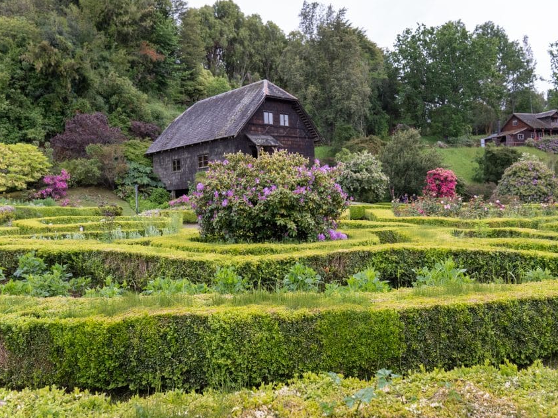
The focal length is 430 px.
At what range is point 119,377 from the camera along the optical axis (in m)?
3.55

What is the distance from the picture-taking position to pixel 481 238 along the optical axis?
8.74 meters

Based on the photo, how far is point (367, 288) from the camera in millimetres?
4741

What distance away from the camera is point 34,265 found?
7086mm

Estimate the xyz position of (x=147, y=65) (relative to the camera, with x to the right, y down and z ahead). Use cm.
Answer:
(-1198, -1314, 3933)

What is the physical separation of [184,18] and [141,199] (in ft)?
86.8

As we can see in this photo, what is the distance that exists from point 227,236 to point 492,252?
4.68m

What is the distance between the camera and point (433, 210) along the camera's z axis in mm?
15140

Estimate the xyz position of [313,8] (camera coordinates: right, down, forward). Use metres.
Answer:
(3.60, -21.06, 44.46)

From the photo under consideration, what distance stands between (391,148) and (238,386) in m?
26.8

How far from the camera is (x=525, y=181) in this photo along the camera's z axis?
19.7 metres

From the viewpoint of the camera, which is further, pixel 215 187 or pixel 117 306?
pixel 215 187

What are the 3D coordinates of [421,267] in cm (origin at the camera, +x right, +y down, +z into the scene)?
(230, 95, 681)

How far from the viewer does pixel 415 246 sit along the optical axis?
22.6 feet

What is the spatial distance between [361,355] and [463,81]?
5383 cm

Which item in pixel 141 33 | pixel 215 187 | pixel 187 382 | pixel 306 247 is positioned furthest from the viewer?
pixel 141 33

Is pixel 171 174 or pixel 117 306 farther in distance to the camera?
pixel 171 174

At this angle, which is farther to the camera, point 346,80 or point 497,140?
point 497,140

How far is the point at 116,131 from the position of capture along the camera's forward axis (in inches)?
1221

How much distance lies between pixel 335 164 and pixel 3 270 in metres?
28.2

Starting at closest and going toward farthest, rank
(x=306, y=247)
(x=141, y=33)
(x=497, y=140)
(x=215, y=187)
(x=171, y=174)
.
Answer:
(x=306, y=247), (x=215, y=187), (x=171, y=174), (x=141, y=33), (x=497, y=140)

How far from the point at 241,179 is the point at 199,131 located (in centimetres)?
1984

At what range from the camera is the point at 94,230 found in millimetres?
11708
